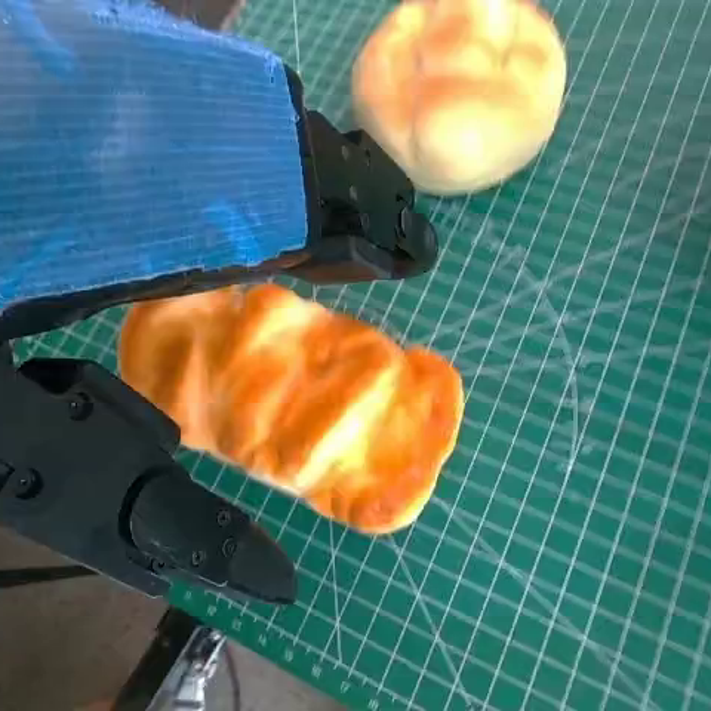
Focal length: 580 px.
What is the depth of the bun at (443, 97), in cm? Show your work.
Physical size: about 7.6 cm
Endpoints: (353, 97), (563, 97)
Size in pixels = 563 - 353 = 210 px
Depth = focal length * physical size / size in pixels = 580 * 7.6 / 210 = 21.0 cm
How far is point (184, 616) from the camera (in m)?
0.197
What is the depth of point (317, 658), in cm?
18.1
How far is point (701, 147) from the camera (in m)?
0.220
